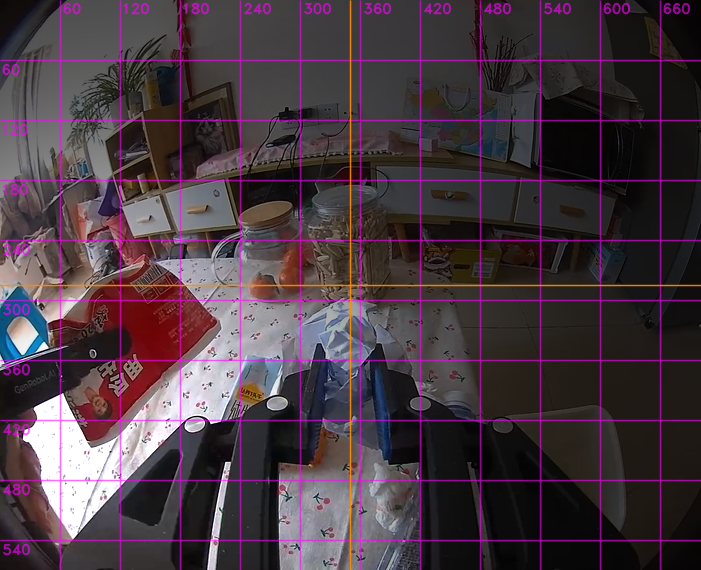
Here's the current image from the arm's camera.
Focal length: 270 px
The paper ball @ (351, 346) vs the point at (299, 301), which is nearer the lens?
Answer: paper ball @ (351, 346)
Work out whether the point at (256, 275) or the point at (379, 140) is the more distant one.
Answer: point at (379, 140)
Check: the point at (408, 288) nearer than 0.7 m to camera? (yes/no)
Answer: yes
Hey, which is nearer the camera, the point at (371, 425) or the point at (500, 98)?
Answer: point at (371, 425)
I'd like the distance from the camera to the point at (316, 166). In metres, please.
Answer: 0.952
